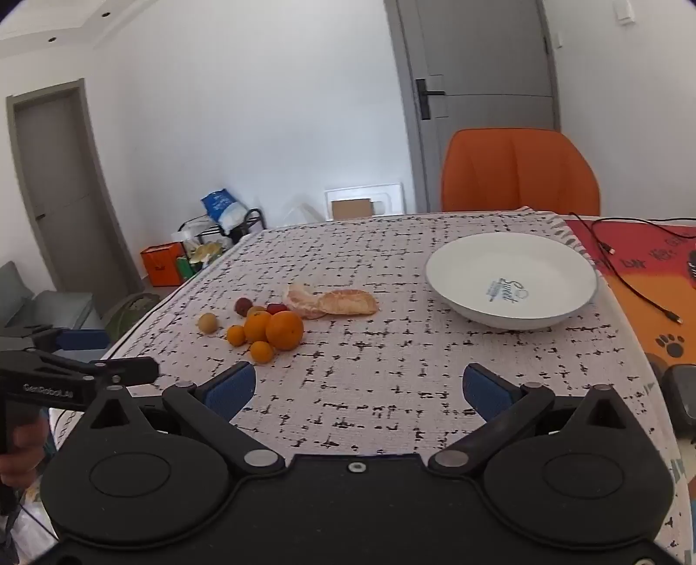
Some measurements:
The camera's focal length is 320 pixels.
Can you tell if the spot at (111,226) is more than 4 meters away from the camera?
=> No
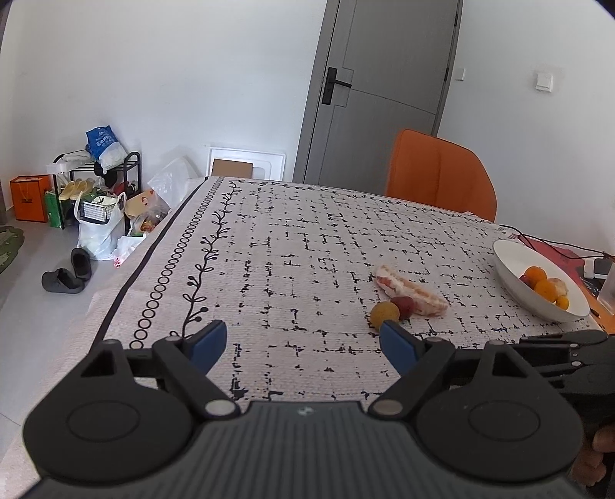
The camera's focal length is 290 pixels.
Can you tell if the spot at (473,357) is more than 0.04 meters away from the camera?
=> Yes
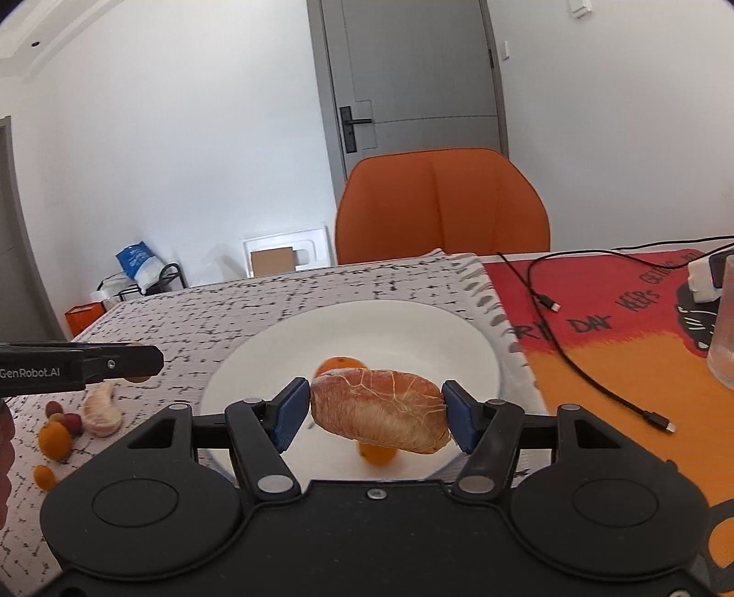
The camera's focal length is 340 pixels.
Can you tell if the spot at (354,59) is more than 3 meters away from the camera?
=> No
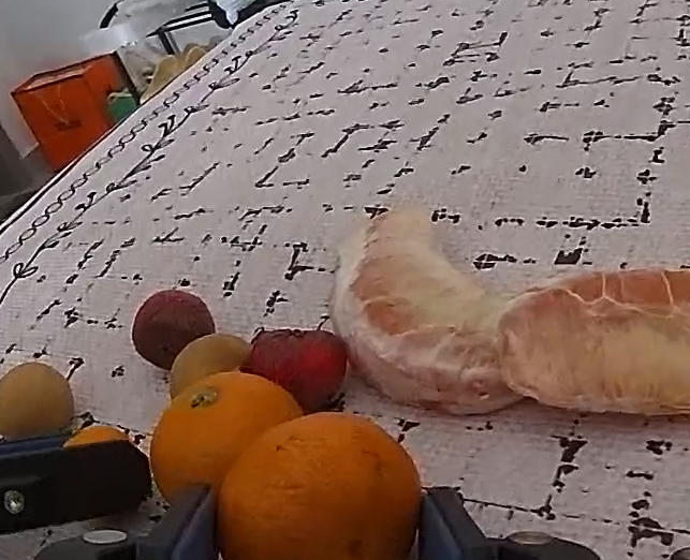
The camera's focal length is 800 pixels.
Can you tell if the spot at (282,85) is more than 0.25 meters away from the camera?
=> Yes
